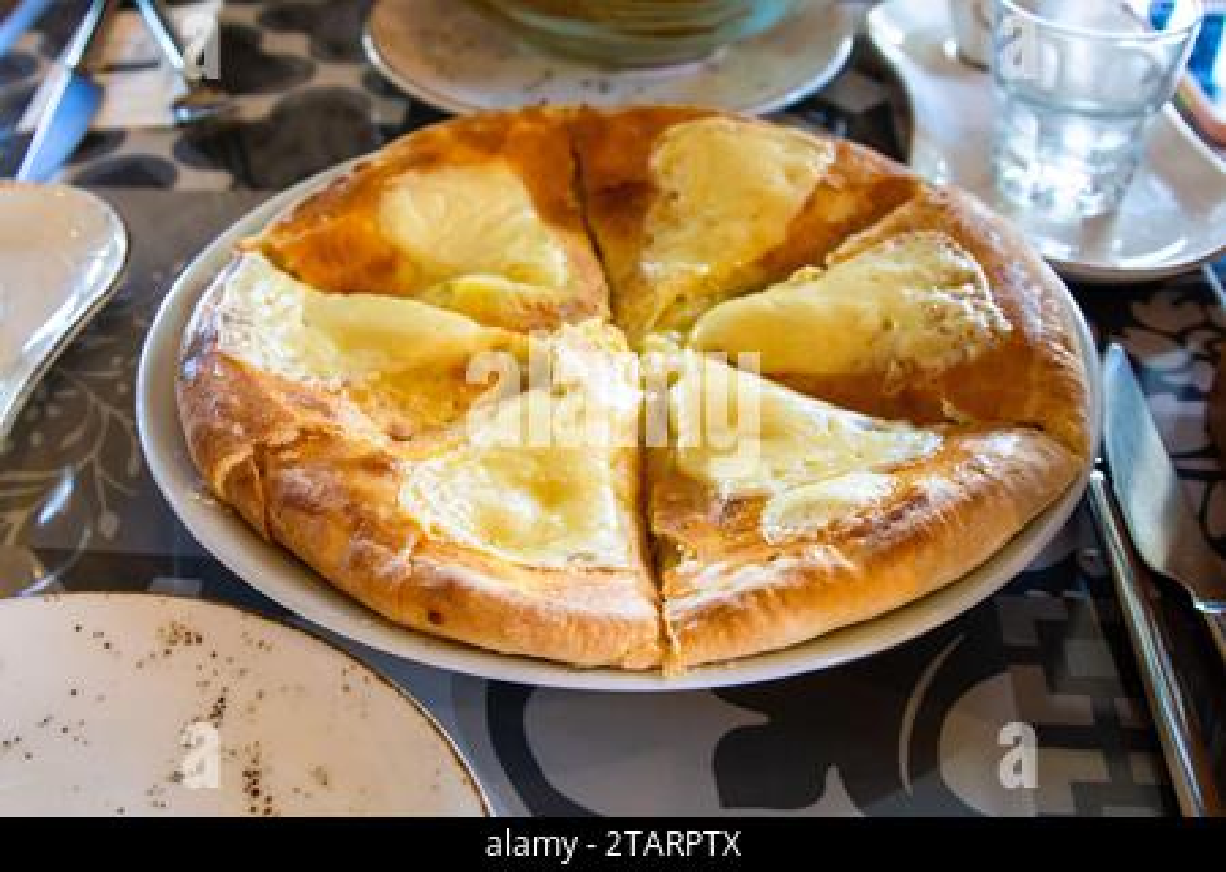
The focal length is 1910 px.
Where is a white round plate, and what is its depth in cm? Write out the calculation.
Pixel: (456, 655)
Edges: (145, 450), (971, 606)
Span in pixels = sqrt((971 - 145)^2 + (606 - 450)^2) = 841 px
Real span ≈ 26.2 cm
Depth = focal length * real span / span in pixels = 1910 * 26.2 / 841 = 59.5 cm
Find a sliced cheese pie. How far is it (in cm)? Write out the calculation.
Pixel: (636, 385)
Edges: (178, 377), (1085, 393)
Span in pixels = sqrt((1085 - 178)^2 + (393 - 377)^2) = 907 px
Real span ≈ 31.0 cm
Depth = focal length * real span / span in pixels = 1910 * 31.0 / 907 = 65.3 cm
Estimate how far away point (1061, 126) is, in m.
0.780
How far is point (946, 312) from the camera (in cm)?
66.2
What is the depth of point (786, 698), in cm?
59.2
